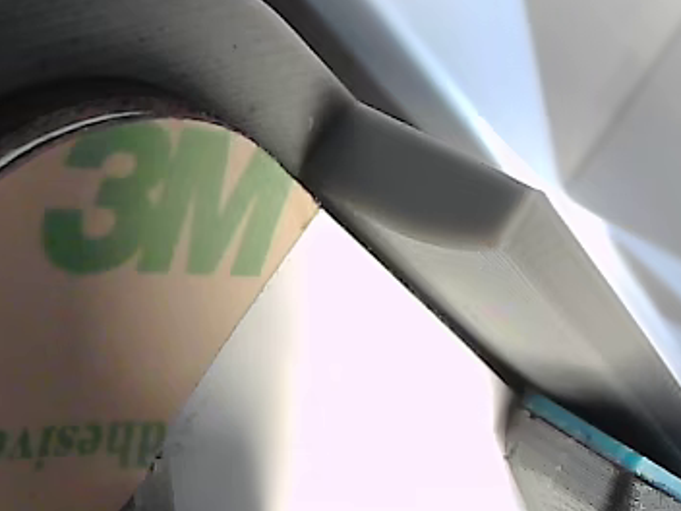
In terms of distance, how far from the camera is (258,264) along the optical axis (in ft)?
0.369

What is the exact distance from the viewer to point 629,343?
134 mm

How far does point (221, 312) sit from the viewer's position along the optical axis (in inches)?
4.41

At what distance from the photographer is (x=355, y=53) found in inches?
11.37

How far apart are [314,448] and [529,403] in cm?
3.2

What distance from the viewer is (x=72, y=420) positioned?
104 millimetres

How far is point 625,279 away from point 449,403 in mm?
240

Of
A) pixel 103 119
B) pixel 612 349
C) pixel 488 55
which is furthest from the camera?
pixel 488 55

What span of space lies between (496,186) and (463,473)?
51 mm

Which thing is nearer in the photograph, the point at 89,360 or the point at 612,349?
the point at 89,360

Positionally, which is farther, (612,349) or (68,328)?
(612,349)

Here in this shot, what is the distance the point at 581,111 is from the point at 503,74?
1.44 inches

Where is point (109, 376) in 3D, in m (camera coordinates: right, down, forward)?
(-0.018, 0.009, 0.105)

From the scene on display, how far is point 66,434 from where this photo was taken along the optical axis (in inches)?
4.09

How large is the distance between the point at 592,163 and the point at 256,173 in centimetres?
24.6

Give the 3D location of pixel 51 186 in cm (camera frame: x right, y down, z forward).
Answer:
(-2.0, -0.5, 9.3)

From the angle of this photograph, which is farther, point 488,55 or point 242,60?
point 488,55

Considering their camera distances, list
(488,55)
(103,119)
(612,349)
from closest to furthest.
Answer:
(103,119) → (612,349) → (488,55)

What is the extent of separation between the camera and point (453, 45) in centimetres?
28.9

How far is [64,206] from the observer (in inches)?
3.72

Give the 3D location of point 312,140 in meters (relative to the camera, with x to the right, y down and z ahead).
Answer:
(-0.003, -0.010, 0.121)

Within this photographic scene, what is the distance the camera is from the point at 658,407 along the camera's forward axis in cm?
14.5

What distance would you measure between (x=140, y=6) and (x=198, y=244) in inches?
0.78
